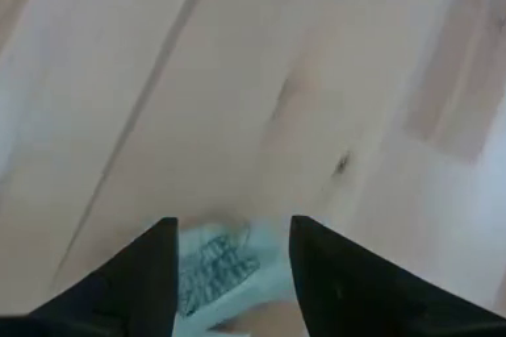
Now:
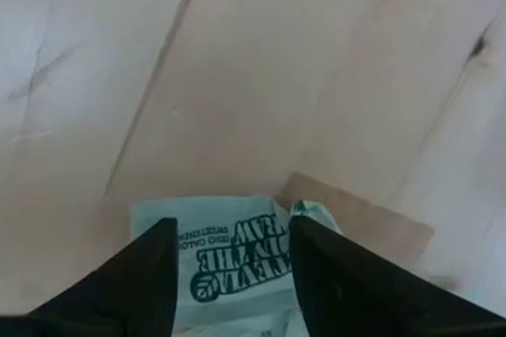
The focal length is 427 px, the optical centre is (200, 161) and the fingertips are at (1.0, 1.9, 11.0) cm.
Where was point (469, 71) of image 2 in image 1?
[336, 182]
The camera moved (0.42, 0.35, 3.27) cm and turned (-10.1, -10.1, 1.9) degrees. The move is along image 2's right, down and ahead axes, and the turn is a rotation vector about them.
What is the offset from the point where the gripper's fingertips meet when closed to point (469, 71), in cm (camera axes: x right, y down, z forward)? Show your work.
In image 1: (336, 182)
Lens distortion: too large to triangulate
Estimated depth ≈ 11.7 cm
Right of the camera = (x - centre x) × depth / focal length = (469 - 200) × 11.7 / 427 = 7.4 cm
Down from the camera = (y - centre y) × depth / focal length = (71 - 161) × 11.7 / 427 = -2.5 cm
Offset = (right, down, depth) - fingertips = (7.4, -2.5, 11.7) - (1.0, 1.9, 11.0) = (6.4, -4.4, 0.7) cm
Would the fingertips close on that exact spot? no
